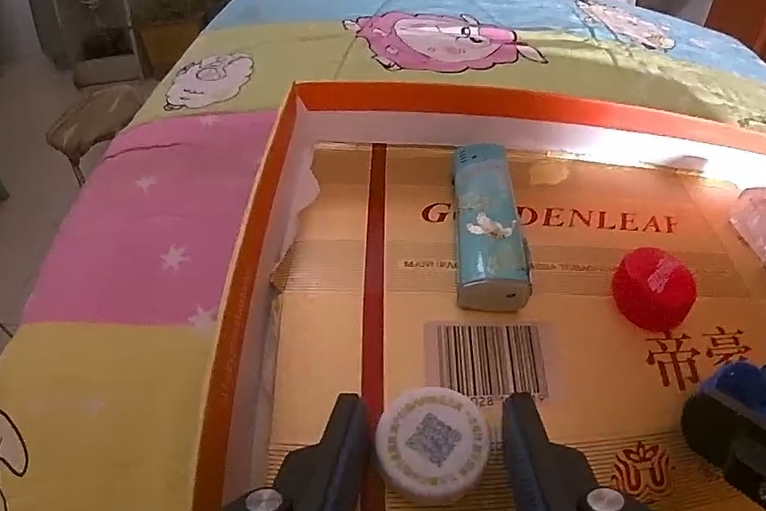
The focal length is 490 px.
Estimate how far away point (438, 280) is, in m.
0.16
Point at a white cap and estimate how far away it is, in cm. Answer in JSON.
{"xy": [432, 434], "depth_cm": 11.3}
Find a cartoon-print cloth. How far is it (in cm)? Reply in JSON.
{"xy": [85, 434], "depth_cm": 11.4}
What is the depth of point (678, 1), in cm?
115.4
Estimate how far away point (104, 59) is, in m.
1.36
